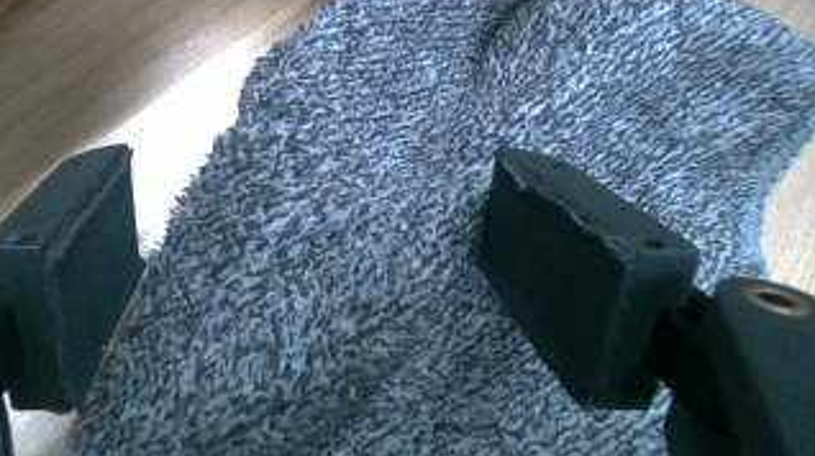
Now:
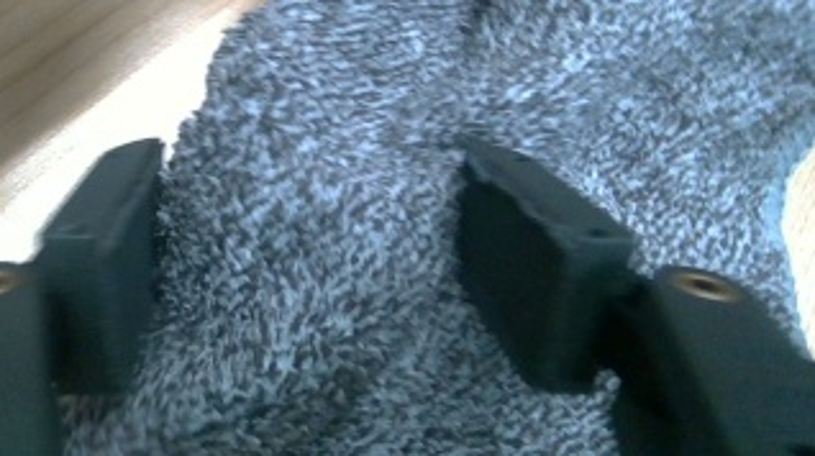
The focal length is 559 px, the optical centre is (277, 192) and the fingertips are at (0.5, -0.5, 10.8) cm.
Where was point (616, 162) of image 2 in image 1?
[610, 179]
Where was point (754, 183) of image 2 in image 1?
[735, 201]
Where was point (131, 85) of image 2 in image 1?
[169, 98]
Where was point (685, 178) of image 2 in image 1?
[672, 194]
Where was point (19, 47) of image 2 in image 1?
[68, 59]
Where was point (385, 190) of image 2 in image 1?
[390, 206]
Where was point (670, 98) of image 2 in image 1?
[658, 122]
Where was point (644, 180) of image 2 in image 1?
[635, 196]
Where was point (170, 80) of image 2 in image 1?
[203, 94]
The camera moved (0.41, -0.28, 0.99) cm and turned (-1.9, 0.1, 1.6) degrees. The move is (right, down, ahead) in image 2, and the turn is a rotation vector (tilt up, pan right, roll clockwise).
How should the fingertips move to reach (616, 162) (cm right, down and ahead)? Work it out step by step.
Same point in image 1: (610, 179)
Lens distortion: small
Without the rotation = (610, 179) rotated by (1.9, -0.1, -1.6) degrees = (608, 151)
Parallax in y = 151 − 162 = -11 px
Pixels from centre = 151 − 192 = -41 px
Depth = (focal length × move down − pixels from centre × move ahead) / parallax = (559 × (-0.28) − (-41) × 0.99) / (-11) = (-156.52 − (-40.59)) / (-11) = -115.93 / (-11) = 10.5 cm
Right of the camera = (x − centre x) × depth / focal length = (616 − 277) × 10.5 / 559 = 6.4 cm
Down from the camera = (y − centre y) × depth / focal length = (162 − 192) × 10.5 / 559 = -0.6 cm
From the fingertips = (right, down, depth) − fingertips = (6.4, -0.6, 10.5) − (0.5, -0.5, 10.8) = (5.9, -0.1, -0.3) cm
Between the fingers? no
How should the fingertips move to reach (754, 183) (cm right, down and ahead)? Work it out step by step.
Same point in image 1: (735, 201)
Lens distortion: small
Without the rotation = (735, 201) rotated by (1.9, -0.1, -1.6) degrees = (733, 170)
Parallax in x = 733 − 754 = -21 px
Pixels from centre = 733 − 277 = 456 px
Depth = (focal length × move right − pixels from centre × move ahead) / parallax = (559 × 0.41 − 456 × 0.99) / (-21) = (229.19 − 451.44) / (-21) = -222.25 / (-21) = 10.6 cm
Right of the camera ≈ 9.2 cm
Down from the camera ≈ -0.2 cm
From the fingertips = (right, down, depth) − fingertips = (9.2, -0.2, 10.6) − (0.5, -0.5, 10.8) = (8.7, 0.3, -0.2) cm
Between the fingers? no
